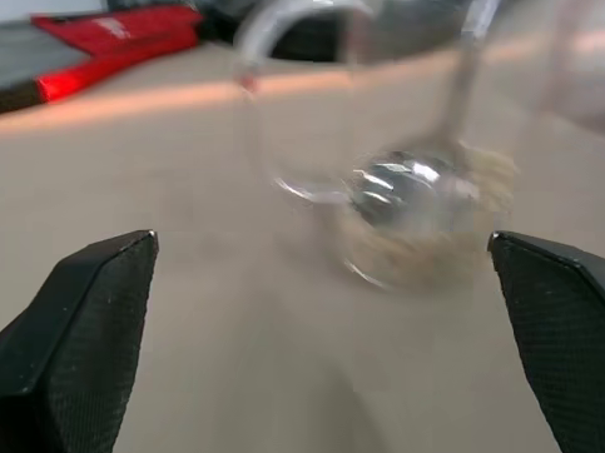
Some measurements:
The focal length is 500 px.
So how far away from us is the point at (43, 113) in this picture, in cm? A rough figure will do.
That's 29 centimeters.
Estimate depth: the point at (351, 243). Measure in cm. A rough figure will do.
Estimated at 18 centimeters.
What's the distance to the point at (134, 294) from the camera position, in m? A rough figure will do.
Around 0.09 meters.
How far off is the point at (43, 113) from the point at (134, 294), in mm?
It comes to 257 millimeters.
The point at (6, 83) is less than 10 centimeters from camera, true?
Nope
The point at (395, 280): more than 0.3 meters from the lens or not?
Nope
